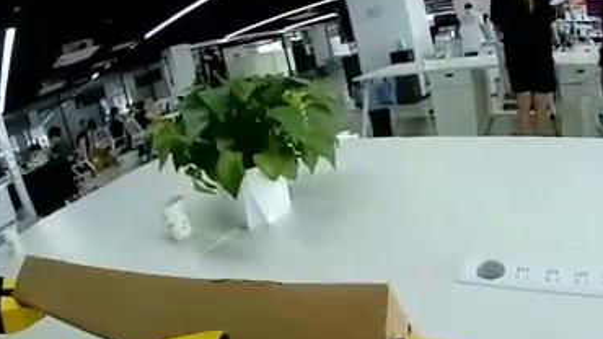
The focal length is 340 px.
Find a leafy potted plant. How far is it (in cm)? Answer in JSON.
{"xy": [242, 136], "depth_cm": 58.8}
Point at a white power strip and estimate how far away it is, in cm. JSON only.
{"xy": [507, 274], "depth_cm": 37.8}
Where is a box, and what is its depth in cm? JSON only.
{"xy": [315, 336], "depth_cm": 10.6}
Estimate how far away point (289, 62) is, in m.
5.89
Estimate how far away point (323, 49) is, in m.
5.84
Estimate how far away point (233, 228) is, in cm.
70.2
